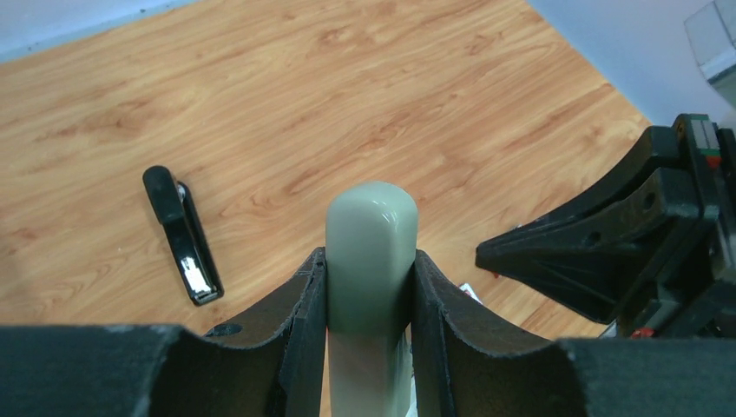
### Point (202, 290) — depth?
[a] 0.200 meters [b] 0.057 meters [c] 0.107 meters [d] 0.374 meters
d

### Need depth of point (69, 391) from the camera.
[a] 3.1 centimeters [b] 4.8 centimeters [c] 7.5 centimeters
a

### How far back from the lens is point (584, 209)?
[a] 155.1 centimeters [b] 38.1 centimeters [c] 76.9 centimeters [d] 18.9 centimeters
d

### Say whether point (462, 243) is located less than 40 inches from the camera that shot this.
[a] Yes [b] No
a

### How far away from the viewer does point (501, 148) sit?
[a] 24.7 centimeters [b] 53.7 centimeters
b

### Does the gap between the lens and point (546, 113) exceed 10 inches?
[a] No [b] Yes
b

